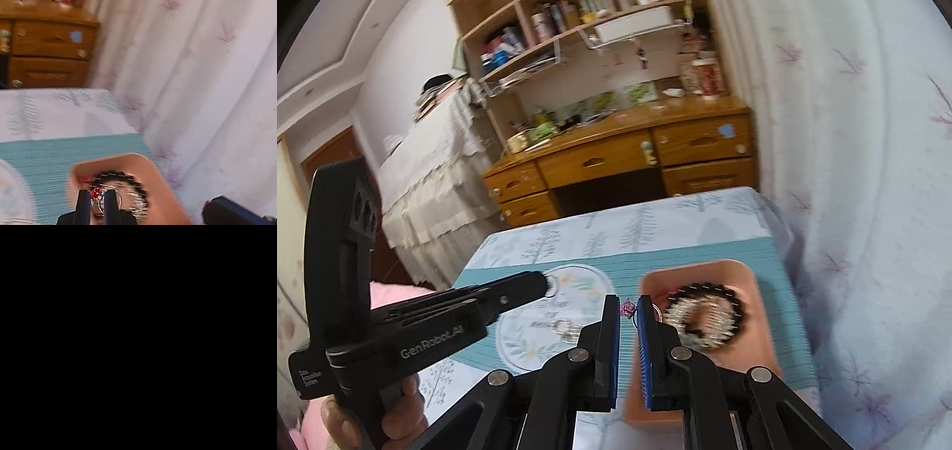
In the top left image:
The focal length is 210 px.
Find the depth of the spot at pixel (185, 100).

51.1 cm

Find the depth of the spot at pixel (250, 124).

35.4 cm

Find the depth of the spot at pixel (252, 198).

35.4 cm

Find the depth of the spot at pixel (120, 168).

32.5 cm

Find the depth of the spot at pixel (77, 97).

46.4 cm

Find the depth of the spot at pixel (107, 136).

40.0 cm

